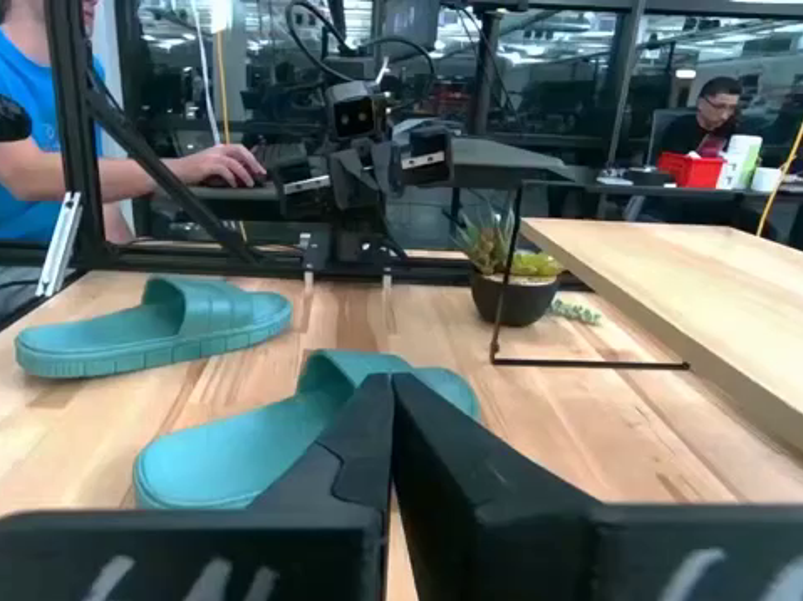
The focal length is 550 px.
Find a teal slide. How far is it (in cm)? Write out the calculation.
Location: (202, 318)
Opposite edges: (15, 349), (285, 298)
Size in the image = √((285 − 15)² + (349 − 298)²) = 275 px
Real size ≈ 25.9 cm
Depth = focal length × real size ÷ size in the image = 550 × 25.9 ÷ 275 = 51.8 cm
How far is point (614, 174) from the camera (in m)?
2.418
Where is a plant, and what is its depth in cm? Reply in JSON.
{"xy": [485, 236], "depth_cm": 63.0}
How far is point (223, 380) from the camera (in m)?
0.484
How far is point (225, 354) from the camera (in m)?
0.533
